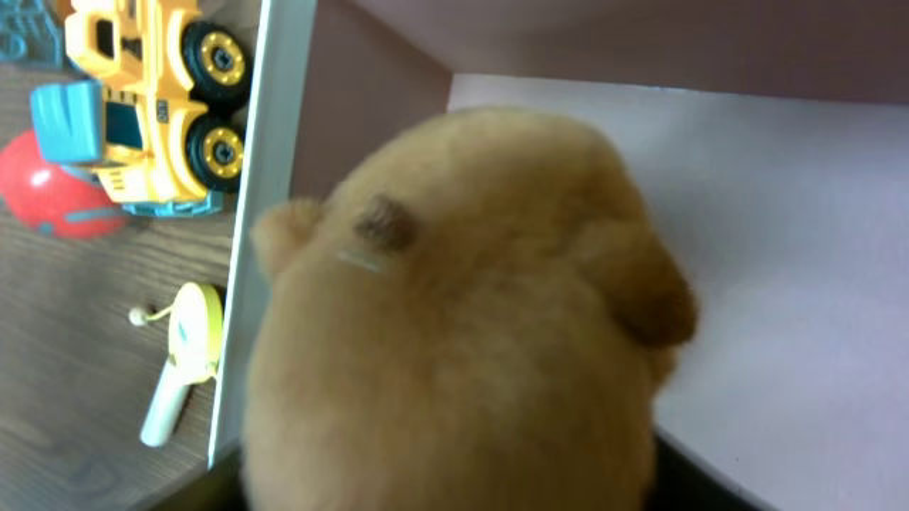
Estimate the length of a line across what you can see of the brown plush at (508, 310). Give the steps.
Physical size: about 6.6 cm
Edge pixels: (269, 310), (695, 310)
Size in pixels = 695 - 269 = 426 px
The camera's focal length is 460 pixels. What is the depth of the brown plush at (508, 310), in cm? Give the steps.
Distance from the camera = focal length * physical size / size in pixels = 460 * 6.6 / 426 = 7.1 cm
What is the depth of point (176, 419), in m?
0.256
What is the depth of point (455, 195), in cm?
7.5
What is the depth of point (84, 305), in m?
0.295
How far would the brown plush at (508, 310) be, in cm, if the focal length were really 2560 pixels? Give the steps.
Distance from the camera = focal length * physical size / size in pixels = 2560 * 6.6 / 426 = 39.7 cm
